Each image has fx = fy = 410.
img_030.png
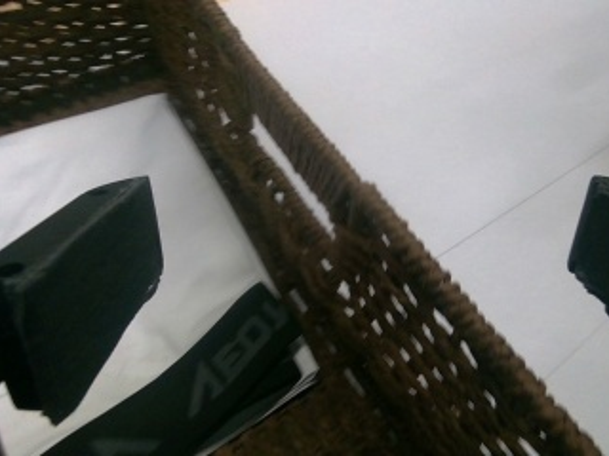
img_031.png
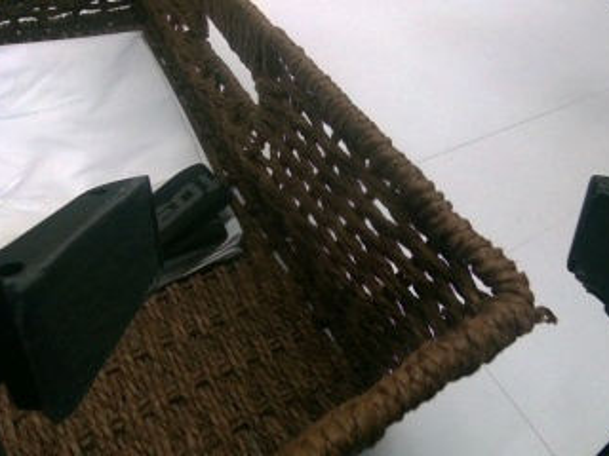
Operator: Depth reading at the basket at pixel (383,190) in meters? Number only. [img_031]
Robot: 0.13
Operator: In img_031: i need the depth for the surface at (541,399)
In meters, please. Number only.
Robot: 0.21
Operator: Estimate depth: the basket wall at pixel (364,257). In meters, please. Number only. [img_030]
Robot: 0.16
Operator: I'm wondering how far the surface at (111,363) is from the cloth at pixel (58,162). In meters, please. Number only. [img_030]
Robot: 0.13
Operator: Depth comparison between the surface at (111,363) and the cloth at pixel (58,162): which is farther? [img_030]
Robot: cloth at pixel (58,162)
